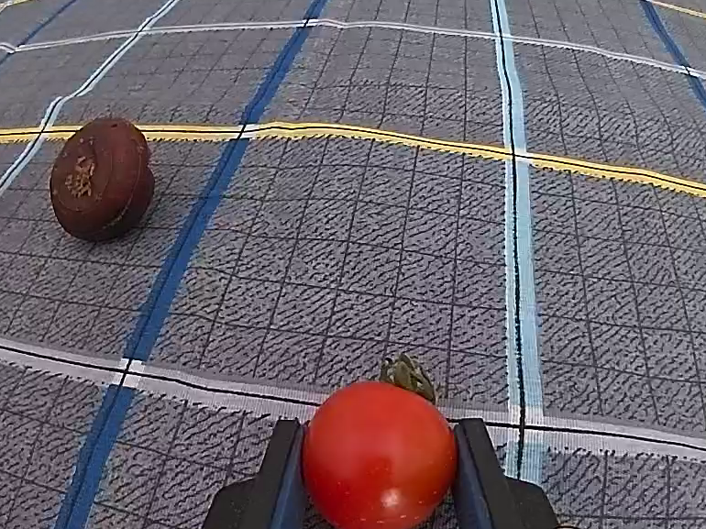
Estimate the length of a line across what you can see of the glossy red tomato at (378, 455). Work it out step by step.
Actual size ≈ 3.2 cm
Opposite edges: (338, 388), (420, 525)
Size in pixels = √((420 - 338)² + (525 - 388)²) = 160 px
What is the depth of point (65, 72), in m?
0.262
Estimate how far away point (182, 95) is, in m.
0.233
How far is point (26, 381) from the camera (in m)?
0.140
